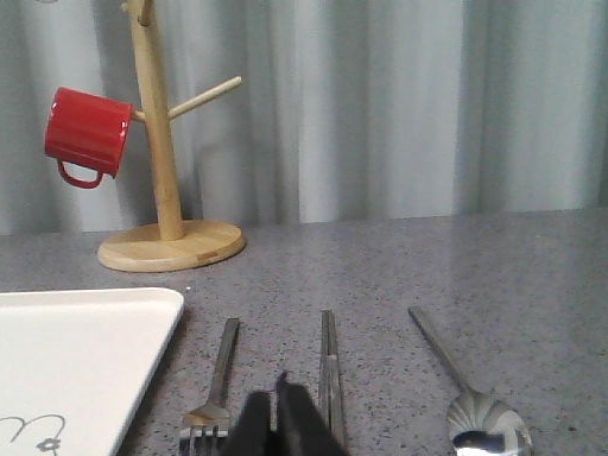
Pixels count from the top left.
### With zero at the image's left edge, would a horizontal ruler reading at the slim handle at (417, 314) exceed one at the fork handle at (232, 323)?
yes

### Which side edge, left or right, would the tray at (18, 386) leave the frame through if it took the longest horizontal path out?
right

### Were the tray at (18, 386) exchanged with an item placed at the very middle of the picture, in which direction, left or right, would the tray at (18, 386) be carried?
right

